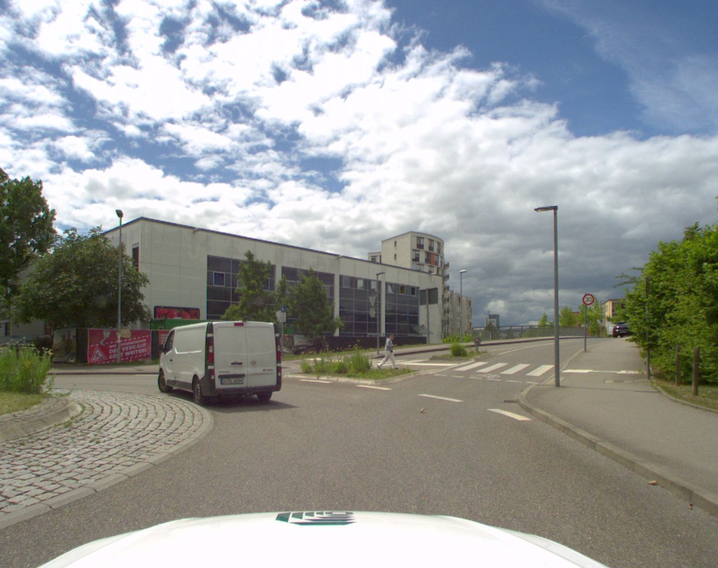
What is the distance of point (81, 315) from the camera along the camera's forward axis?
23649mm

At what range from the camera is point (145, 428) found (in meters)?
7.15

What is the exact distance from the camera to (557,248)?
557 inches

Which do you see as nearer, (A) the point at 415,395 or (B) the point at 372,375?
(A) the point at 415,395

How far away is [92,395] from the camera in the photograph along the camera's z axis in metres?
12.2

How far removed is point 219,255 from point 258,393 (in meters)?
30.1

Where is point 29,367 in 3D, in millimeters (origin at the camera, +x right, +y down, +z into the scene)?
(-7263, 1784, 9530)

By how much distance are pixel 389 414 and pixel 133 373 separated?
15.2 meters

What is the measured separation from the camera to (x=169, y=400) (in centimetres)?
1110

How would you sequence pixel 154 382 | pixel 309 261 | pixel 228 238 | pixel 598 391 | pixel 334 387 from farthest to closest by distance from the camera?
pixel 309 261 > pixel 228 238 > pixel 154 382 > pixel 334 387 > pixel 598 391

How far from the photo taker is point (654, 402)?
32.8 feet

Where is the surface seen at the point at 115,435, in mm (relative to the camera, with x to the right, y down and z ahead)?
(-3679, 2232, 6568)

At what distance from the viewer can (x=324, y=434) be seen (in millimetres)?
7263

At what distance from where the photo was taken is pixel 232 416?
8792 mm

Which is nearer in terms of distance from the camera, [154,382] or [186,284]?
[154,382]

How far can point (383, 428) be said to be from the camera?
7782mm

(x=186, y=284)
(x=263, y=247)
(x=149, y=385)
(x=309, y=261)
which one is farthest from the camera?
(x=309, y=261)

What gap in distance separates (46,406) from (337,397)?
6.49 meters

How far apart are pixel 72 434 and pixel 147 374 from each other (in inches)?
578

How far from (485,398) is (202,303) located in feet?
97.0

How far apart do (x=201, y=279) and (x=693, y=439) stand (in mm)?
34884

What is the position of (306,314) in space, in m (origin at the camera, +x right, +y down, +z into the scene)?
(-4.38, 2.45, 37.21)

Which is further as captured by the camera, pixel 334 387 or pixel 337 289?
pixel 337 289
